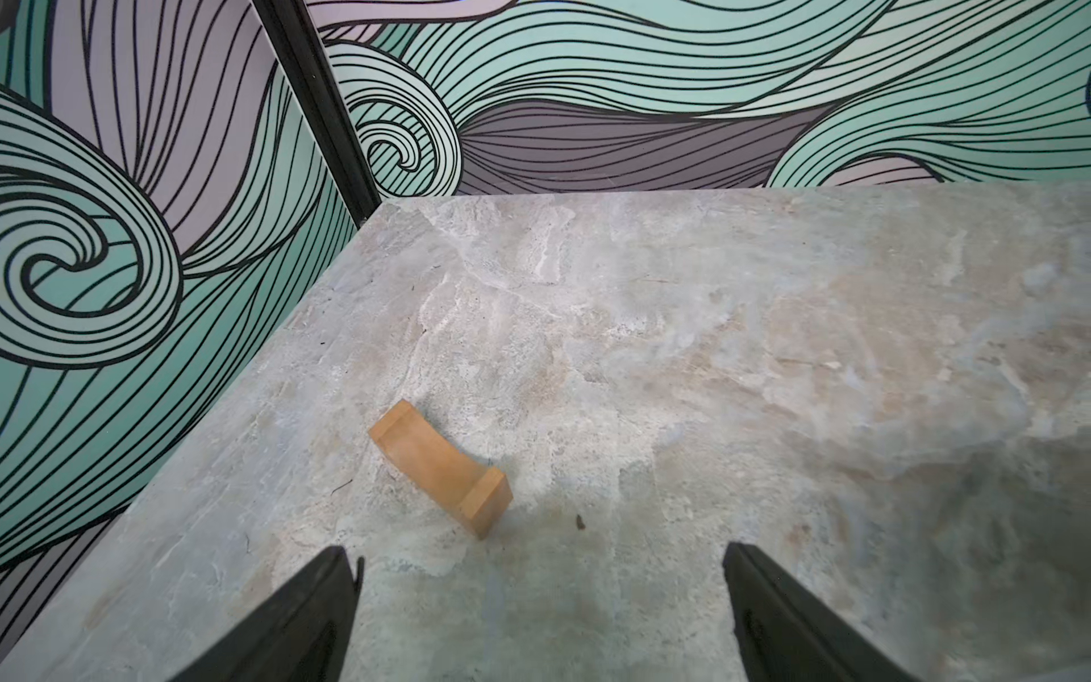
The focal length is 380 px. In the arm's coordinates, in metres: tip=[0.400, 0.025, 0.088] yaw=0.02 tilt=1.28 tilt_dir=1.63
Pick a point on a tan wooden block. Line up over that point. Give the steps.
Tan wooden block: at (467, 486)
Where the gripper would land: (561, 640)
Offset right in the picture: about -0.041 m
Offset up in the picture: about 0.055 m
Picture right, in the arm's axes = (cos(yaw), sin(yaw)) = (cos(0.02), sin(0.02)) = (1.000, 0.020)
Picture up, in the arm's axes = (-sin(yaw), cos(yaw)) = (-0.020, 1.000)
Move = offset right * picture right + offset up * picture up = -0.041 * (1.000, 0.020) + 0.055 * (-0.020, 1.000) = (-0.042, 0.054) m
Target = tip + move = (0.400, 0.025) + (-0.042, 0.054) = (0.358, 0.079) m
Length of the move = sqrt((-0.042)^2 + 0.054^2) = 0.068 m
Lined up already (within 0.02 m)? 0.068 >= 0.02, so no
